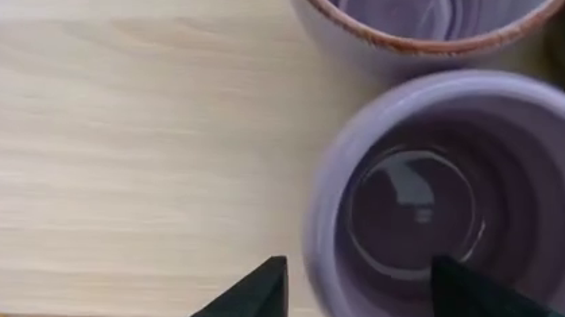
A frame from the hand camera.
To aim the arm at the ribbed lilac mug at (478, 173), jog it 5.0 centimetres to the right and 0.4 centimetres up.
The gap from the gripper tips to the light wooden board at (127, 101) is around 16.7 centimetres.
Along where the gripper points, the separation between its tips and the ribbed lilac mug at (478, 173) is 6.7 centimetres.
